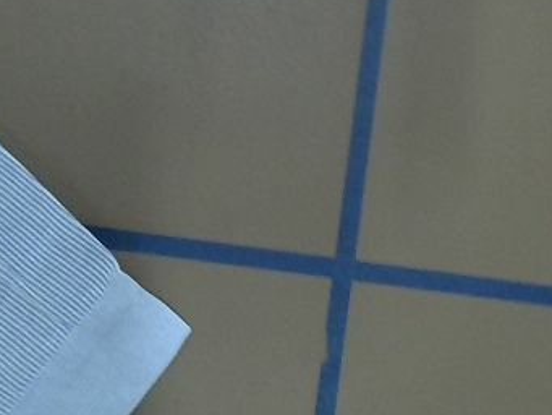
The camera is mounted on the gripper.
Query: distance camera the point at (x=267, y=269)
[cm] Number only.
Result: 35.8
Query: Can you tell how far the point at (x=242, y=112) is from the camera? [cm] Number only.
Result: 36.0
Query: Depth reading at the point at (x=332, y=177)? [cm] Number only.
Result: 36.2
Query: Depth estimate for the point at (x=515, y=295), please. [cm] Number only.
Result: 36.5
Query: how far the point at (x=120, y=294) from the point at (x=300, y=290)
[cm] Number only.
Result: 8.5
